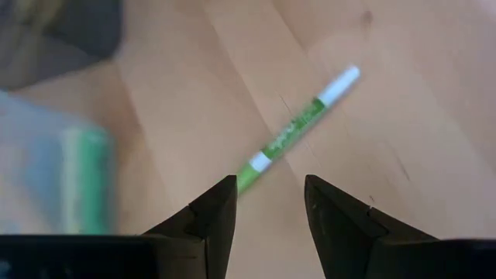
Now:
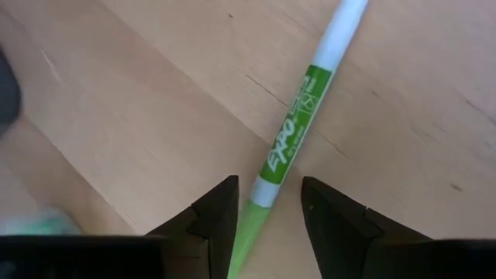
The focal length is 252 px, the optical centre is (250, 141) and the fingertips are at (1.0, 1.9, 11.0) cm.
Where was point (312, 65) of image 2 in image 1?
[316, 98]
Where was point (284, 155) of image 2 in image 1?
[281, 143]
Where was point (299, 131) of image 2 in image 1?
[295, 131]
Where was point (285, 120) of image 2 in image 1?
[289, 123]
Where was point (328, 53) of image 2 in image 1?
[329, 95]
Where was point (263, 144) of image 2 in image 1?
[269, 133]
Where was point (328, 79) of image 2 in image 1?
[322, 108]
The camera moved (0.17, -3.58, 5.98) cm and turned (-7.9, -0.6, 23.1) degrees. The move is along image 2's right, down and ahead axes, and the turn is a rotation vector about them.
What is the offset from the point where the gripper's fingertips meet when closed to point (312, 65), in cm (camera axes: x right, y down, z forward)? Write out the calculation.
Same point in image 1: (316, 98)
Lens distortion: small
With the camera's turn undone = (316, 98) rotated by (7.9, 0.6, -23.1) degrees = (291, 38)
Parallax in y = 38 - 65 = -27 px
Pixels from centre = 38 - 141 = -103 px
Depth = (focal length * move down - pixels from centre * move ahead) / parallax = (252 * (-3.58) - (-103) * 5.98) / (-27) = (-902.16 - (-615.94)) / (-27) = -286.22 / (-27) = 10.6 cm
Right of the camera = (x - centre x) * depth / focal length = (312 - 250) * 10.6 / 252 = 2.6 cm
Down from the camera = (y - centre y) * depth / focal length = (65 - 141) * 10.6 / 252 = -3.2 cm
From the fingertips = (right, down, depth) - fingertips = (2.6, -3.2, 10.6) - (1.0, 1.9, 11.0) = (1.6, -5.1, -0.4) cm
Would the fingertips close on that exact spot? no
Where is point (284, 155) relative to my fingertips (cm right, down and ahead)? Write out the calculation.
Same point in image 1: (281, 143)
Lens distortion: small
With the camera's turn undone = (281, 143) rotated by (7.9, 0.6, -23.1) degrees = (275, 96)
Parallax in y = 96 - 155 = -59 px
Pixels from centre = 96 - 141 = -45 px
Depth = (focal length * move down - pixels from centre * move ahead) / parallax = (252 * (-3.58) - (-45) * 5.98) / (-59) = (-902.16 - (-269.1)) / (-59) = -633.06 / (-59) = 10.7 cm
Right of the camera = (x - centre x) * depth / focal length = (284 - 250) * 10.7 / 252 = 1.4 cm
Down from the camera = (y - centre y) * depth / focal length = (155 - 141) * 10.7 / 252 = 0.6 cm
From the fingertips = (right, down, depth) - fingertips = (1.4, 0.6, 10.7) - (1.0, 1.9, 11.0) = (0.4, -1.3, -0.3) cm
Would the fingertips close on that exact spot? maybe
